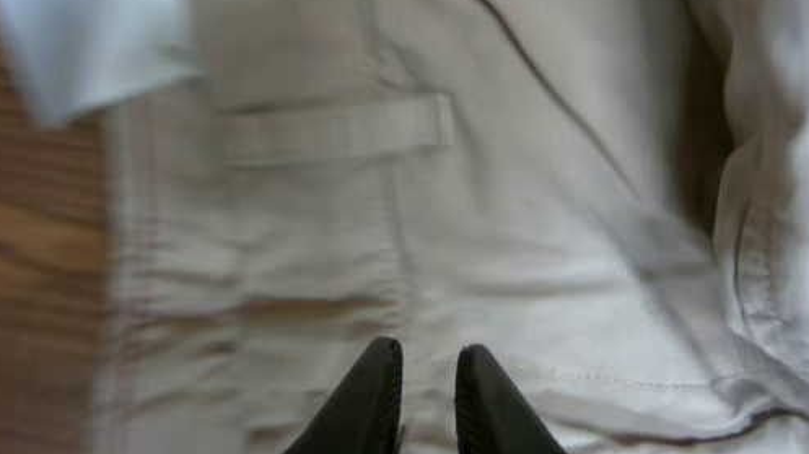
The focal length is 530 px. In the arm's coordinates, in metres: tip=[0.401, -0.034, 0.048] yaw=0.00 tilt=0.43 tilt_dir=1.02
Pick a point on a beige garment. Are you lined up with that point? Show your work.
Beige garment: pixel (422, 176)
Where the gripper would land: (386, 284)
Offset right in the picture ≈ 0.009 m
Offset up in the picture ≈ 0.029 m
Picture right, in the arm's axes = (cos(yaw), sin(yaw)) = (cos(0.00), sin(0.00)) = (1.000, 0.000)
Picture up, in the arm's axes = (-sin(yaw), cos(yaw)) = (0.000, 1.000)
Move = offset right × picture right + offset up × picture up = 0.009 × (1.000, 0.000) + 0.029 × (0.000, 1.000) = (0.009, 0.029) m
Goal = tip + move = (0.401, -0.034) + (0.009, 0.029) = (0.410, -0.005) m
Distance to move = √(0.009² + 0.029²) = 0.030 m
Lined up (within 0.02 m)? 0.030 ≥ 0.02, so no
